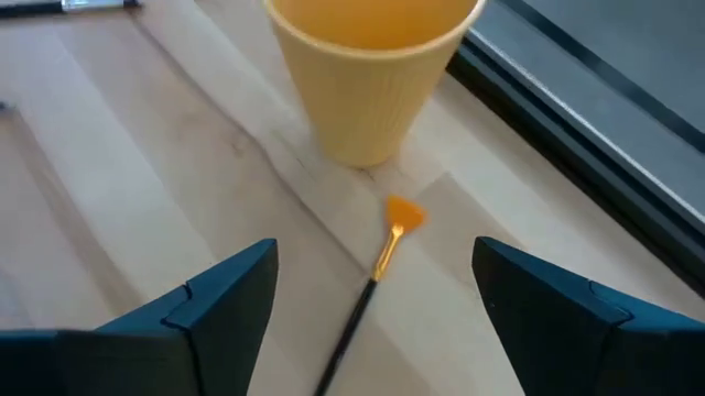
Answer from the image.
> depth of the orange-tipped brush at pixel [375, 276]
Use cm. Number only.
18.6
> What depth does the camera see the surface at [434, 261] at? Use cm. Number only.
19.0
> Which is closer: the surface at [561, 120], the orange cup at pixel [369, 70]?
orange cup at pixel [369, 70]
> distance camera the surface at [295, 248]
Use cm. Number only.
19.2
